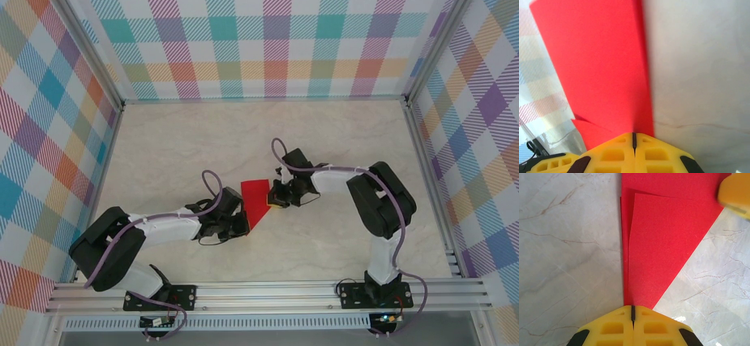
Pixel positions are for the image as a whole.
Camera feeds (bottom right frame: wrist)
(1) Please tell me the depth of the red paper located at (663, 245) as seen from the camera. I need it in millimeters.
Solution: 94 mm.
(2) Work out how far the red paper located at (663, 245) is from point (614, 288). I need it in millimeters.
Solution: 41 mm.
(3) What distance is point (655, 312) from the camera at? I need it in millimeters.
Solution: 78 mm.
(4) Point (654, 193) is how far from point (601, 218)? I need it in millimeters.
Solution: 34 mm.
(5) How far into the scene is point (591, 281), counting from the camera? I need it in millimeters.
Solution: 76 mm.
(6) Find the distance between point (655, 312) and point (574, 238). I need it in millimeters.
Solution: 57 mm.
